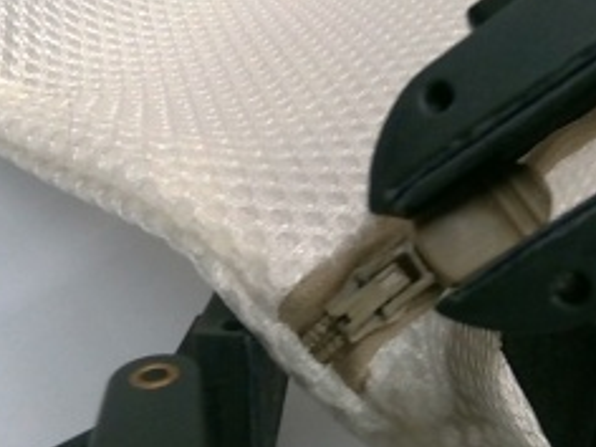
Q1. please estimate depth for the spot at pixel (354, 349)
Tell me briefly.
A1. Estimated at 6.3 cm.

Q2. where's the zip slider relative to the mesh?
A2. The zip slider is at the edge of the white mesh, next to the tips of the black gripper fingers.

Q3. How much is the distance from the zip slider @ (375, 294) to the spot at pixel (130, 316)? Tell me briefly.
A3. Around 6.6 cm.

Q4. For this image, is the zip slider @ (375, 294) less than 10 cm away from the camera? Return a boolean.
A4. True

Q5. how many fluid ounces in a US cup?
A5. 8 fluid ounces

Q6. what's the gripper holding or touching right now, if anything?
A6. It looks to be gripping a beige tab between its two black fingers, by the edge of the white mesh fabric.

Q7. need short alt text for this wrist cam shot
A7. Close-up of black gripper fingers at a small zipper on the edge of a white mesh item.

